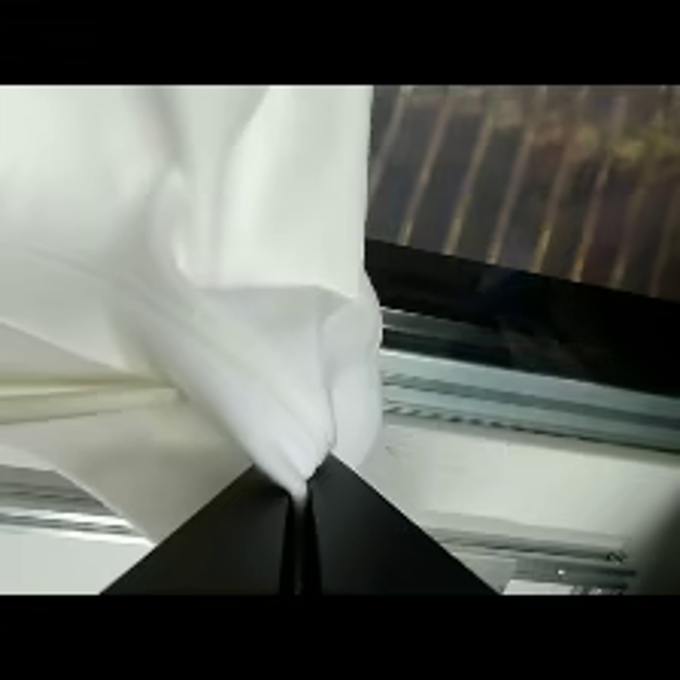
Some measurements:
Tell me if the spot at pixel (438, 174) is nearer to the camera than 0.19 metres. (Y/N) N
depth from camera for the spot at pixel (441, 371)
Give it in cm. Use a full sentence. The z-distance from the camera to the spot at pixel (441, 371) is 40.0 centimetres.
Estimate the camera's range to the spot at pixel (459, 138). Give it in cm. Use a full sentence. The distance from the camera to the spot at pixel (459, 138) is 32.9 centimetres.
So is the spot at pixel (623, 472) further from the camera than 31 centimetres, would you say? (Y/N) Y
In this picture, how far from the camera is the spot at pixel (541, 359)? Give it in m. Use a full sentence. The estimated depth of the spot at pixel (541, 359) from the camera is 0.404 metres.
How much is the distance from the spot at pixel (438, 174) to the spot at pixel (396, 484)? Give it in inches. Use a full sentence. The estimated distance from the spot at pixel (396, 484) to the spot at pixel (438, 174) is 7.6 inches.
